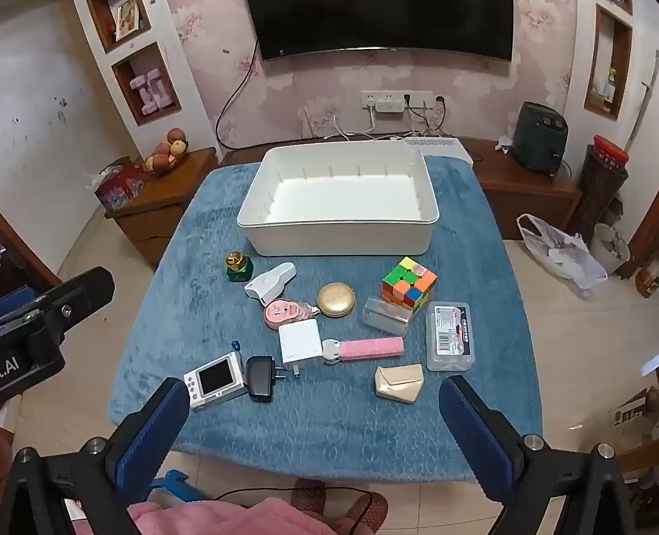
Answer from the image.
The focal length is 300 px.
Question: please estimate depth for the colour cube seen at (408, 284)
Answer in meters. A rough figure will do.
Answer: I'd say 0.38 m.

Question: please estimate depth for pixel (267, 268)
Answer in meters. A rough figure will do.
Answer: I'd say 0.49 m.

Question: please estimate depth for the white charger seen at (300, 343)
Answer in meters. A rough figure will do.
Answer: I'd say 0.37 m.

Question: please estimate depth for the empty white bin seen at (340, 241)
Answer in meters. A rough figure will do.
Answer: I'd say 0.46 m.

Question: please estimate depth for the gold compact seen at (335, 299)
Answer in meters. A rough figure will do.
Answer: I'd say 0.42 m.

Question: please estimate depth for the pink round case seen at (284, 312)
Answer in meters. A rough figure will do.
Answer: I'd say 0.41 m.

Question: How far does the blue-covered table seen at (194, 299) lie from the point of view of this shot in meters? A rough figure will do.
Answer: That's 0.47 m.

